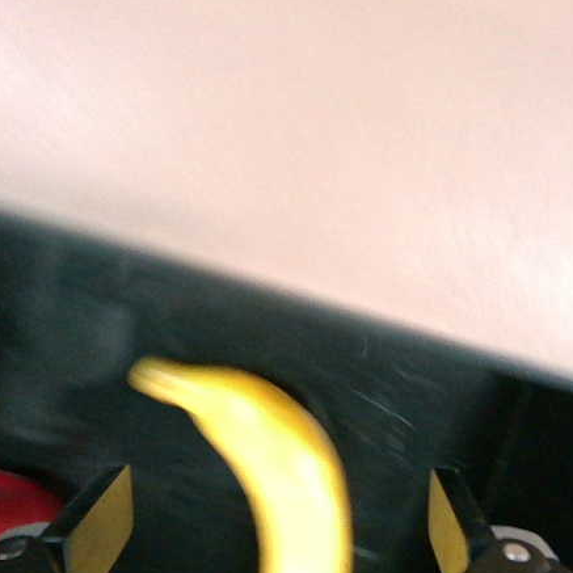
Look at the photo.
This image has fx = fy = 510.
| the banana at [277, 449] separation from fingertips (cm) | 6.1 |
